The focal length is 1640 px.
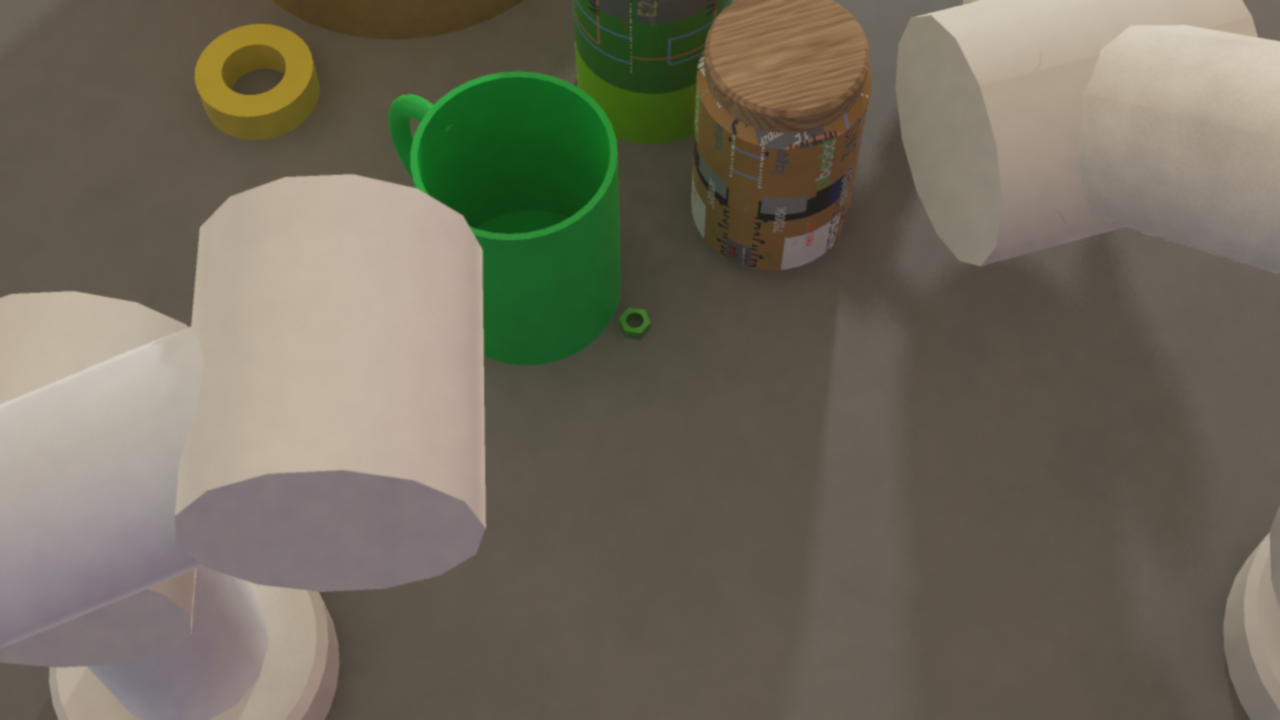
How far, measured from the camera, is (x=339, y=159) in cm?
81.3

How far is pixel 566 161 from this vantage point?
2.460ft

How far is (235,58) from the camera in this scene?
0.826 m

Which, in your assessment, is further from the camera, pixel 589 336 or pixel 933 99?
pixel 589 336

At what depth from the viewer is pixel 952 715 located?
67.6 centimetres

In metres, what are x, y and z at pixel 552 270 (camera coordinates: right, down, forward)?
(-0.037, -0.038, 0.690)

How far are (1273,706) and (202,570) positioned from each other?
41.4cm

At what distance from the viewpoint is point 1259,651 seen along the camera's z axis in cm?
65.3

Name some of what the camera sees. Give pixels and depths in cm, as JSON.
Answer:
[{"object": "nut", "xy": [631, 316], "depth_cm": 76.4}]

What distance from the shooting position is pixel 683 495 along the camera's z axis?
724 millimetres

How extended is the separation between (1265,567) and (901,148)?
0.270 meters

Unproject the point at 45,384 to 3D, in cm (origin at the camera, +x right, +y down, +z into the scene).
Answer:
(-17.7, 0.7, 48.9)

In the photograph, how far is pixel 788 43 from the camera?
0.692m

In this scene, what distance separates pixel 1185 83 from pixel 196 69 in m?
0.482

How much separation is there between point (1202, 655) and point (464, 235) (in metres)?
0.389

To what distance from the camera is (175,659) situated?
583 millimetres

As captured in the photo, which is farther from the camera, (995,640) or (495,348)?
(495,348)

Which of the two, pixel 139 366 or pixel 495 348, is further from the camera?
pixel 495 348
